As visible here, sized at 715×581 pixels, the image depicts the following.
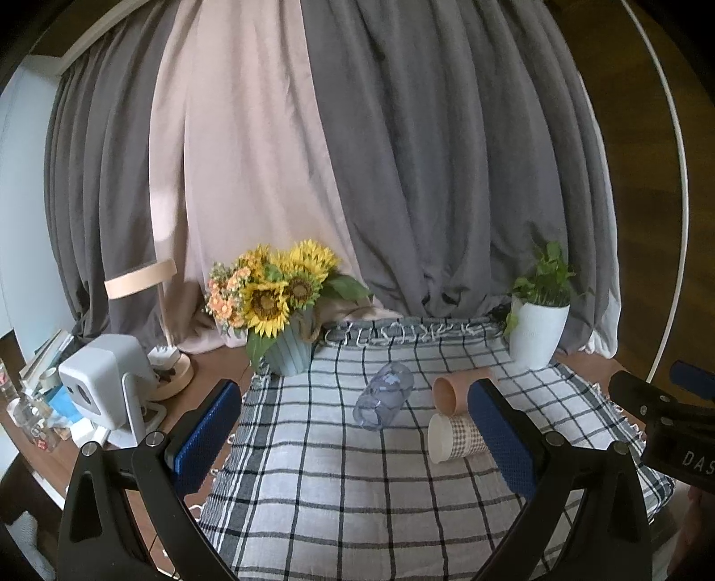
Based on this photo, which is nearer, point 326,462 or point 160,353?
point 326,462

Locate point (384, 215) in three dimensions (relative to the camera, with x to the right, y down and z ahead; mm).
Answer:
(66, -193, 579)

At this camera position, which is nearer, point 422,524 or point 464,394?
point 422,524

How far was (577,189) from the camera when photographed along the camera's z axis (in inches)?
16.63

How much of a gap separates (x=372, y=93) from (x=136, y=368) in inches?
27.65

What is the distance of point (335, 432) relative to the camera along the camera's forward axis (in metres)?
0.420

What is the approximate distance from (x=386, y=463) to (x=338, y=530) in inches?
5.15

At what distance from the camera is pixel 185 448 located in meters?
0.062

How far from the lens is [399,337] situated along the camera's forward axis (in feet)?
2.240

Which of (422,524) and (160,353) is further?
(160,353)

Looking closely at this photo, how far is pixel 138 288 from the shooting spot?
41.8 cm

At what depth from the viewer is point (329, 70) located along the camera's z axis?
0.481 meters

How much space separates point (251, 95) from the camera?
0.470 meters

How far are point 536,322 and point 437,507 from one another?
40.6 cm

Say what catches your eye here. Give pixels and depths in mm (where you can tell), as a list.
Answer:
- plain brown paper cup (449, 394): 436 mm
- clear plastic cup (383, 396)
- lamp (143, 277): 423 mm

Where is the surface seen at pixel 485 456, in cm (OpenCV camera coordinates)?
(19.8, 23.3, 33.5)

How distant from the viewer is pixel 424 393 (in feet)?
1.636

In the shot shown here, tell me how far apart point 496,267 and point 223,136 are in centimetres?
75.8
